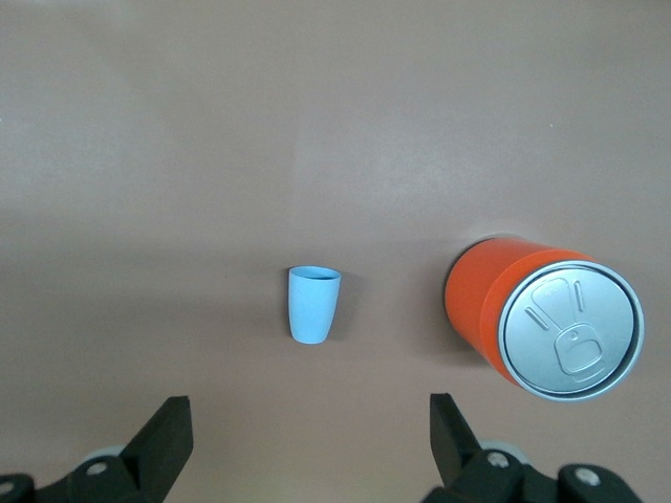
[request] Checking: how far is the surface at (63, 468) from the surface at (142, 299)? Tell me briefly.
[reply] Looks like 13.3 inches.
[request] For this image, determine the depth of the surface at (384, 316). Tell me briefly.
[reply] About 25.7 inches.
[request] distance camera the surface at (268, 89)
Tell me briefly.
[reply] That's 24.0 inches.
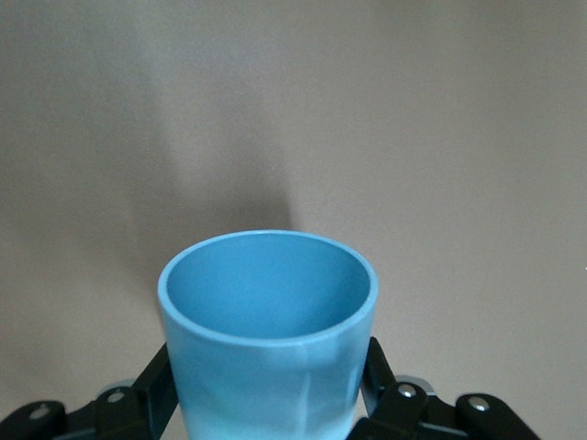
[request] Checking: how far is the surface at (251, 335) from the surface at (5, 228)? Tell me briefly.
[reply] Looks like 5.1 inches.
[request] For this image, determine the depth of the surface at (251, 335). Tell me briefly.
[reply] About 6.7 inches.
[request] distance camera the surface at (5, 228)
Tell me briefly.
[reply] That's 6.7 inches.
